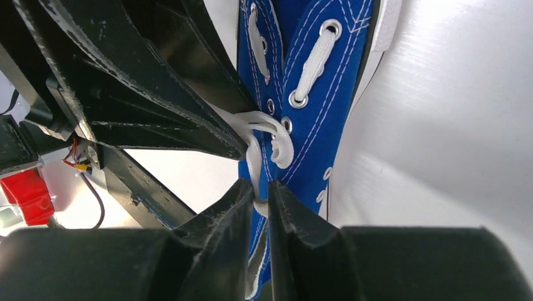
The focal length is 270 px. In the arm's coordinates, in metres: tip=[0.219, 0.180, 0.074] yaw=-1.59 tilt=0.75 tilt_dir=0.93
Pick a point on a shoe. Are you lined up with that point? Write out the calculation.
Shoe: pixel (313, 43)
Spot straight below the gripper: (259, 182)
Error right in the picture ≈ 0.016 m
Error up in the picture ≈ 0.071 m
Picture right, in the arm's axes = (cos(yaw), sin(yaw)) = (cos(-1.59), sin(-1.59)) = (-0.019, -1.000)
Picture up, in the arm's axes = (-sin(yaw), cos(yaw)) = (1.000, -0.019)
Move = error right × picture right + error up × picture up = 0.016 × (-0.019, -1.000) + 0.071 × (1.000, -0.019) = (0.071, -0.017) m
New position = tip + move = (0.219, 0.180) + (0.071, -0.017) = (0.290, 0.163) m
Distance to move = √(0.071² + (-0.017)²) = 0.073 m
Lined up (within 0.02 m)? 0.073 ≥ 0.02, so no
